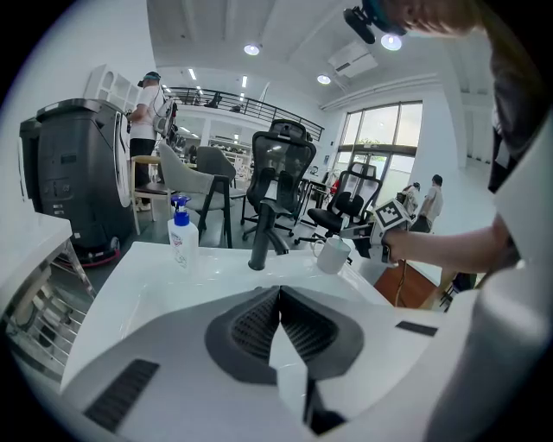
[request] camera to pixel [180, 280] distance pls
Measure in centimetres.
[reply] Around 23 cm
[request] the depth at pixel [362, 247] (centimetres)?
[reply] Around 34 cm
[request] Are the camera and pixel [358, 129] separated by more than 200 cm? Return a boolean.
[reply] True
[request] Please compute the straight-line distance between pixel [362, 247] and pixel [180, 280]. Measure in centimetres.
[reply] Around 48 cm
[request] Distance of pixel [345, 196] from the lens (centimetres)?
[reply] Around 145 cm
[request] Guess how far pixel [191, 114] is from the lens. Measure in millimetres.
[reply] Around 3781 mm
